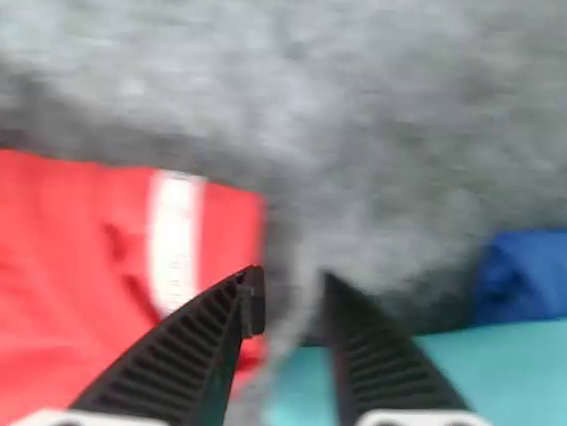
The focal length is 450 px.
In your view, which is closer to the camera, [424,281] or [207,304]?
[207,304]

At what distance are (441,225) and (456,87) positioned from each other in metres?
0.045

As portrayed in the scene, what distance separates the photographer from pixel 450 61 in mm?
129

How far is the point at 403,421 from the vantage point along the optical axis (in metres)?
0.075

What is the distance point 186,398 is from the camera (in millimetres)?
84

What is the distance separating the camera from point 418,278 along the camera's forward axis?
0.155 m

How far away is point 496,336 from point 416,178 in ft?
0.170

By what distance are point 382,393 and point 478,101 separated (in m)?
0.092

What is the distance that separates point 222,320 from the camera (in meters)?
0.110

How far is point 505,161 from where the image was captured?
140 mm

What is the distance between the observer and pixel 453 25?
0.126m

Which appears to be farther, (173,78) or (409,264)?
(409,264)

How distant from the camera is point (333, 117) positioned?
0.444ft

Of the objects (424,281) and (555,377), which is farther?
(424,281)

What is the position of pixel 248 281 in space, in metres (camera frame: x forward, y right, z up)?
(0.123, -0.010, -0.019)

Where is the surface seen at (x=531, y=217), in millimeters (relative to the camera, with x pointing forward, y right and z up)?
(146, 82, -2)

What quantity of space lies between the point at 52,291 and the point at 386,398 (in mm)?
99
